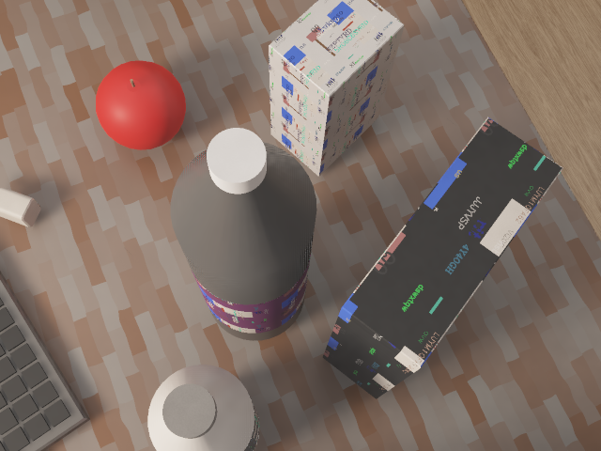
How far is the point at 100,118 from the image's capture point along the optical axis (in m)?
0.668

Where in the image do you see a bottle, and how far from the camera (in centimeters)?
(200,412), 42.6 centimeters

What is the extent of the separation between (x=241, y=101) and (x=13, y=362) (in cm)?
31.5

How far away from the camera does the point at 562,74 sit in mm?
1776

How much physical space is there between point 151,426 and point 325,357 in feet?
0.663

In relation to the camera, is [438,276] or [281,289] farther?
[281,289]

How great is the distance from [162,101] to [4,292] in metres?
0.216

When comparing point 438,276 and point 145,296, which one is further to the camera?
point 145,296

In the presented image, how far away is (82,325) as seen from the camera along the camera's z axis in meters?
0.660

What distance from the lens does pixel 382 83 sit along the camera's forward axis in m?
0.647

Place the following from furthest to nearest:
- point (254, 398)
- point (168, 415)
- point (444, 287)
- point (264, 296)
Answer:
point (254, 398)
point (264, 296)
point (444, 287)
point (168, 415)

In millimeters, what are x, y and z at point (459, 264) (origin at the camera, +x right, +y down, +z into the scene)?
(97, 24, 459)

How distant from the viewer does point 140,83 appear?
65.1cm

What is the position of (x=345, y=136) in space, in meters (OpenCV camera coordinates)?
(0.040, -0.080, 0.677)

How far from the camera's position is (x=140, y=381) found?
0.647 m

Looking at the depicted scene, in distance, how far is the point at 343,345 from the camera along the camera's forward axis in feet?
1.786

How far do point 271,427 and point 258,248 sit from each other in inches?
10.50

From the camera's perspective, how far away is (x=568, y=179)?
5.559 ft
